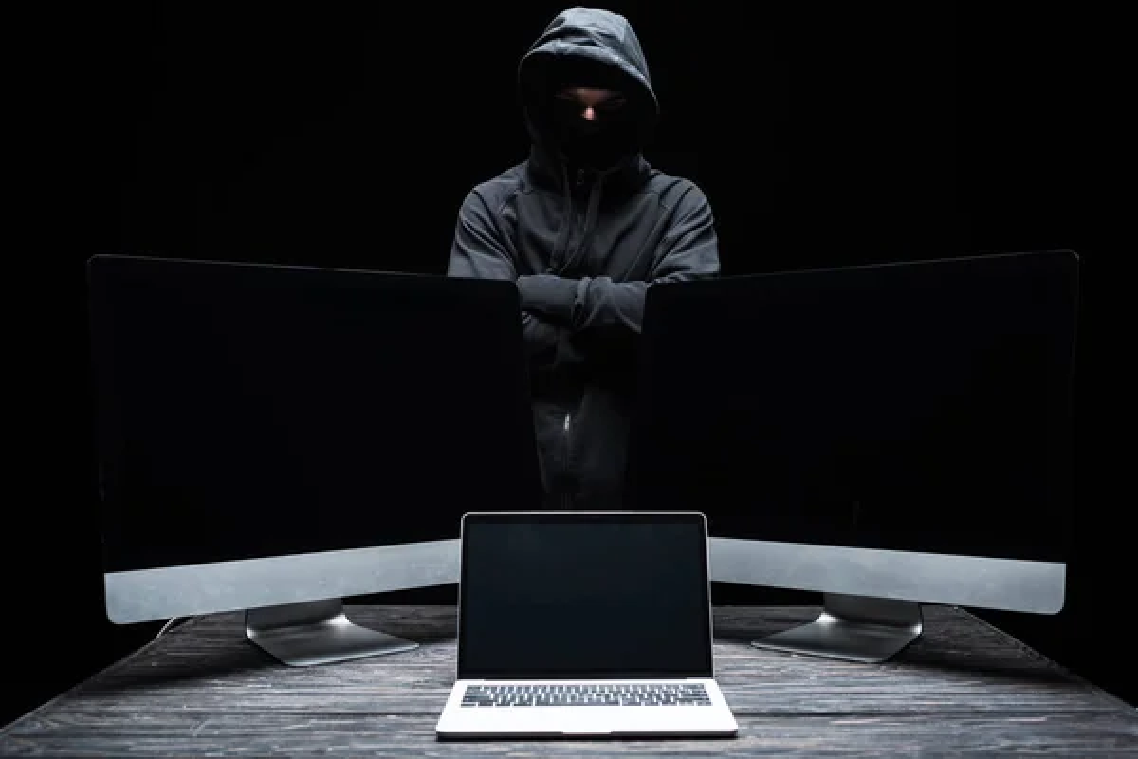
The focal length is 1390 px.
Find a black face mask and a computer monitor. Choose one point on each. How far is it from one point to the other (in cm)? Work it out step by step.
Black face mask: at (592, 135), depth ≈ 273.5 cm
Computer monitor: at (300, 439), depth ≈ 181.0 cm
Offset across the image ≈ 68.1 cm
Depth offset = 273.5 − 181.0 = 92.5 cm
Straight-line distance = √(offset across the image² + depth offset²) = √(68.1² + 92.5²) = 114.9 cm
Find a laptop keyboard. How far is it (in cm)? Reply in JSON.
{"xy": [588, 695], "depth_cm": 161.8}
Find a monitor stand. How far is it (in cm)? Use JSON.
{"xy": [852, 630], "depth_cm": 190.9}
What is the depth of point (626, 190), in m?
2.707
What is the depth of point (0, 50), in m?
3.031
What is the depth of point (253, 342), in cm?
178.2
